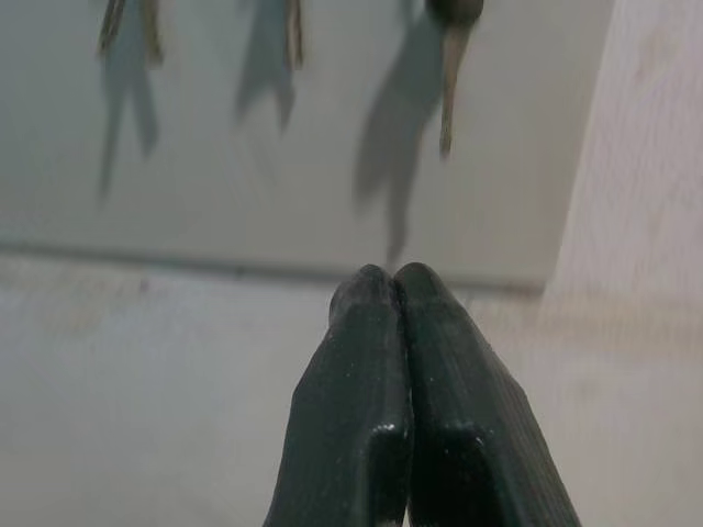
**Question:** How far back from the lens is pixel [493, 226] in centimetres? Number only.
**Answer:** 20.6

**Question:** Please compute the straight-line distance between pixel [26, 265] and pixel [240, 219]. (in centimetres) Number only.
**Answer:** 13.8

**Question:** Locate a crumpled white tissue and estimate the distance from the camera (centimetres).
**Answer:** not in this picture

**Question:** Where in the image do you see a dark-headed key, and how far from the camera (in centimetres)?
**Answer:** [450, 66], 17.9 centimetres

